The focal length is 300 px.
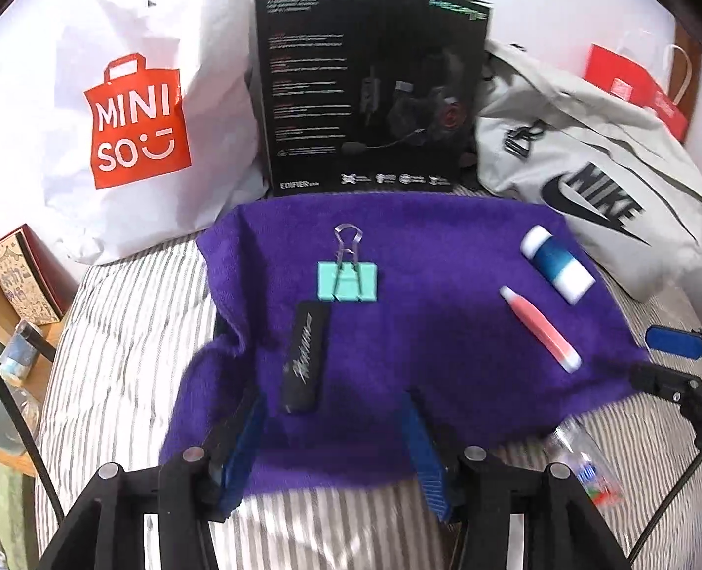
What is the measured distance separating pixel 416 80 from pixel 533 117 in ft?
0.464

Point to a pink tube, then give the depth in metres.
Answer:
[539, 328], 0.204 metres

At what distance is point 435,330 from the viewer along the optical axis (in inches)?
8.22

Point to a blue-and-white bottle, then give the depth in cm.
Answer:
(556, 264), 23.0 cm

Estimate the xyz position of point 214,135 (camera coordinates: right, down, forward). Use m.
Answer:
(-0.105, -0.122, 0.204)

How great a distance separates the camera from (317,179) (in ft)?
0.993

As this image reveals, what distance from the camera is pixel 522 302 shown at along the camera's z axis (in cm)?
21.7

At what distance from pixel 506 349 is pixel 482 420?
0.062 m

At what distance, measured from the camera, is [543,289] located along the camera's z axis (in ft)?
0.801

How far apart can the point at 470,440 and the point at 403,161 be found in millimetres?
267

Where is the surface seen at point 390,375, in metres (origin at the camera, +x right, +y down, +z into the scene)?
(0.025, 0.057, 0.185)

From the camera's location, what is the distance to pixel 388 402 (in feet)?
0.567

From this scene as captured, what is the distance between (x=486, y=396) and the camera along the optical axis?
17.8cm

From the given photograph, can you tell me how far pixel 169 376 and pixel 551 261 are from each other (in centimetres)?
32.9

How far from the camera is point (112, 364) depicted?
18.1 cm

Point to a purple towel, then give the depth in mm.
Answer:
(438, 330), 209 mm

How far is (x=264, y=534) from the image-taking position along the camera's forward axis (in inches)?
4.76

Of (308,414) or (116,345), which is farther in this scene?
(116,345)

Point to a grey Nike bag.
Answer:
(601, 182)

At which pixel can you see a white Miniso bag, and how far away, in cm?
(136, 118), 14.9 cm

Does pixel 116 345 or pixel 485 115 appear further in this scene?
pixel 485 115

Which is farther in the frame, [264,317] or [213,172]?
[213,172]

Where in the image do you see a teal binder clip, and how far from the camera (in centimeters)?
(347,281), 21.9 centimeters
